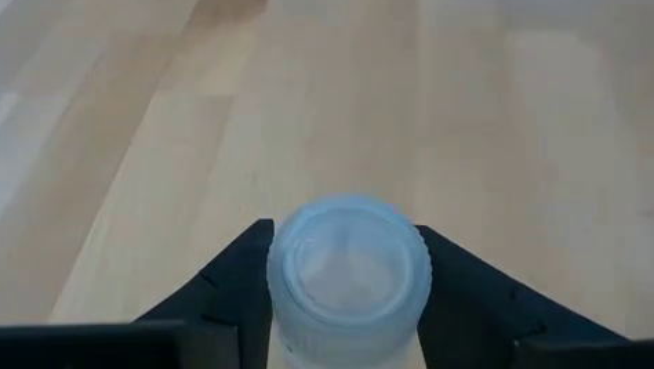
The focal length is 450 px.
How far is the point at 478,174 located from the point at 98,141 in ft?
0.61

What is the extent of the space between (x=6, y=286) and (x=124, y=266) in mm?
51

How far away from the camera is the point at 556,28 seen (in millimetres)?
244

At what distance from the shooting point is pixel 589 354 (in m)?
0.04

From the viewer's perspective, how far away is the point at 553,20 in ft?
0.81

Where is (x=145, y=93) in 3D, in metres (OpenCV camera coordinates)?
(-0.100, -0.050, 0.241)

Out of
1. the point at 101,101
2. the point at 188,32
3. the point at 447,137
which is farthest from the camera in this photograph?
the point at 188,32

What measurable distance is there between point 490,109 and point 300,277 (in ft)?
0.54

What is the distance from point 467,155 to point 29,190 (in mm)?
208

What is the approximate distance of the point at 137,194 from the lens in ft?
0.67

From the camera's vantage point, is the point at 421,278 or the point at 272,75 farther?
the point at 272,75

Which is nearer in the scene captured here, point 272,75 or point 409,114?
point 409,114

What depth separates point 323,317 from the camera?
3.20 inches

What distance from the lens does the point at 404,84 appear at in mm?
230

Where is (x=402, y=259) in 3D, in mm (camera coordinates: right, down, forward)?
(14, 14, 87)

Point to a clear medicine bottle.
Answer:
[347, 278]

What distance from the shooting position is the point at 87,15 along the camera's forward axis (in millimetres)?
285

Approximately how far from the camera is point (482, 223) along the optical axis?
0.18 m
